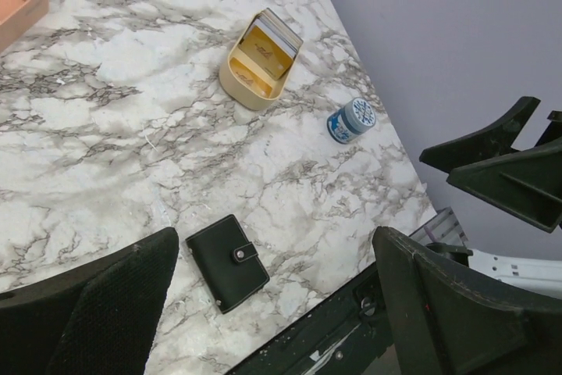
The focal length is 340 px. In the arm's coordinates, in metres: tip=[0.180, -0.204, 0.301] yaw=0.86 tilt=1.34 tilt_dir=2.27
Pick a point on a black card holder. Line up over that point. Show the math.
Black card holder: pixel (235, 275)
Spot straight below the gripper: (132, 298)
Offset right in the picture ≈ 0.113 m
Offset up in the picture ≈ 0.035 m
Picture right, in the arm's axes = (cos(yaw), sin(yaw)) = (cos(0.86), sin(0.86)) = (0.652, 0.758)
Picture up, in the arm's axes = (-sin(yaw), cos(yaw)) = (-0.758, 0.652)
Move = offset right × picture right + offset up × picture up = 0.113 × (0.652, 0.758) + 0.035 × (-0.758, 0.652) = (0.047, 0.108) m
Goal = tip + move = (0.180, -0.204) + (0.047, 0.108) = (0.227, -0.096) m
Length of the move = √(0.047² + 0.108²) = 0.118 m
Lined up before moving (within 0.02 m)? 0.118 ≥ 0.02, so no
